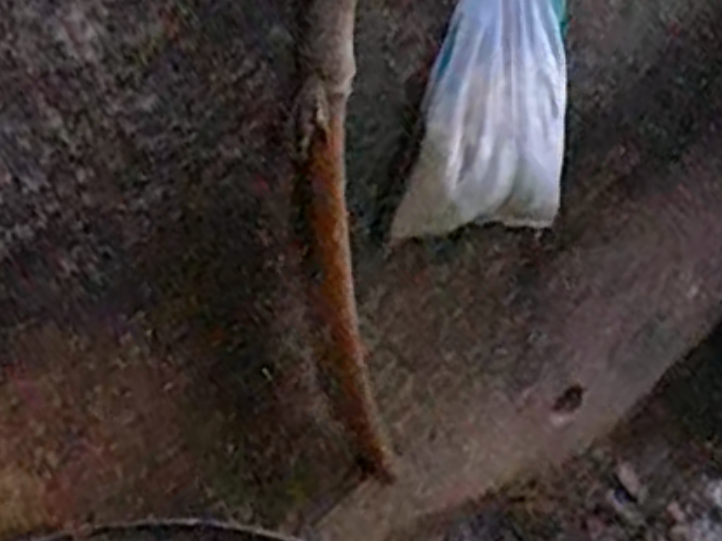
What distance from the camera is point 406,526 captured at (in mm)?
1826

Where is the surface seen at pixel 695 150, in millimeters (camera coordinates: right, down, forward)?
(564, -202, 1921)

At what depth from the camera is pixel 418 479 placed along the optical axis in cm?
182.1

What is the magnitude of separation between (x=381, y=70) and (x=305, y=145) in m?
0.160

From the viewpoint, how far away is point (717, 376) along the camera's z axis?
2.328 meters

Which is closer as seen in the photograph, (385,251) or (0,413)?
(0,413)

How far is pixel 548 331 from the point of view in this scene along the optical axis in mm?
1867

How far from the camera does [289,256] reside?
1.394 meters

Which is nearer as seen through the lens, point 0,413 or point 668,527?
point 0,413

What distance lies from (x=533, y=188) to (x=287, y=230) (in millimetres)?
367

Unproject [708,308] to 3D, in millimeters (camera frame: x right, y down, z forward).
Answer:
(657, 73, 2158)

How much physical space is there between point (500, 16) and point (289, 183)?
12.45 inches

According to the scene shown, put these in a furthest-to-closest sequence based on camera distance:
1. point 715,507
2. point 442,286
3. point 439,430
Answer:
point 715,507 → point 439,430 → point 442,286

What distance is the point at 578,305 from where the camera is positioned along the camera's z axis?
74.50 inches

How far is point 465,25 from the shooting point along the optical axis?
1.347m

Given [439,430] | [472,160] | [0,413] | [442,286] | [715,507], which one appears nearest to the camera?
[0,413]

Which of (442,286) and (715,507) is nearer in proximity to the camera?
(442,286)

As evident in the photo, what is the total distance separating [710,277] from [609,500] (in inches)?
17.76

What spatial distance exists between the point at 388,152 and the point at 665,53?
0.586 metres

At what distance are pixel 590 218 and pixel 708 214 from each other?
27.8 centimetres

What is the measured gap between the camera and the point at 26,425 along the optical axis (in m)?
1.285

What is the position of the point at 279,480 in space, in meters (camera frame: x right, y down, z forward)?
(-0.108, 0.279, 1.561)

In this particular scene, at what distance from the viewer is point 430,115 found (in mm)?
1406
